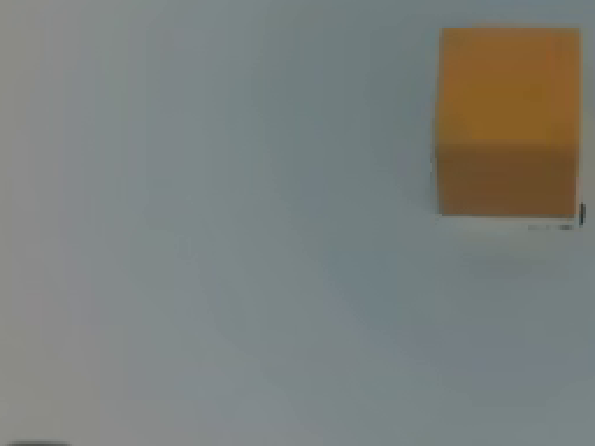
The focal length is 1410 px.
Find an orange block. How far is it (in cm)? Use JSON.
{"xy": [510, 117], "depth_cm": 38.2}
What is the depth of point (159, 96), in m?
0.458
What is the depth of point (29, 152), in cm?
44.9
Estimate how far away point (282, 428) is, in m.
0.400
